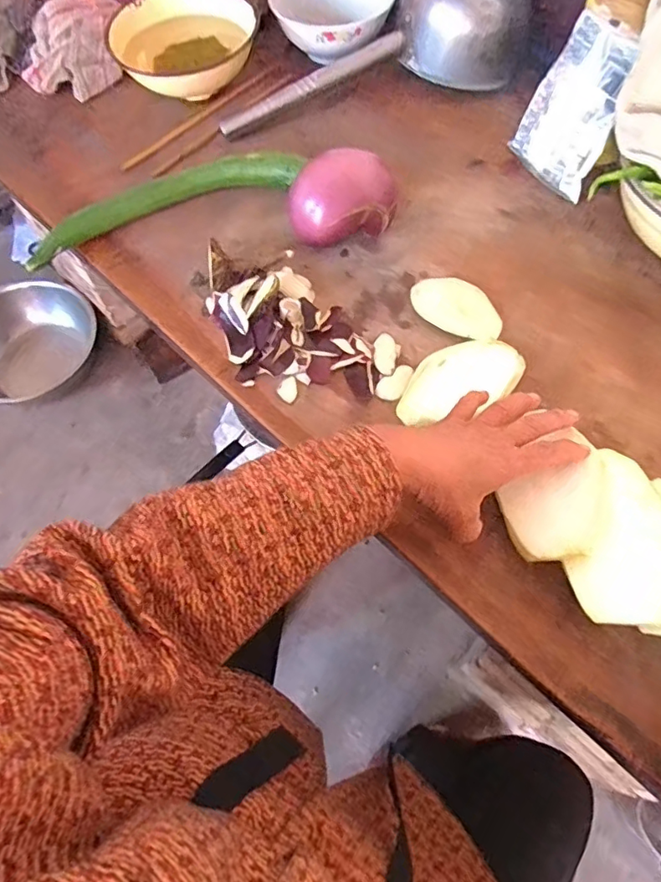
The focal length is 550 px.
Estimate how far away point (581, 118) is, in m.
0.539
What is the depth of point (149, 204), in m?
0.576
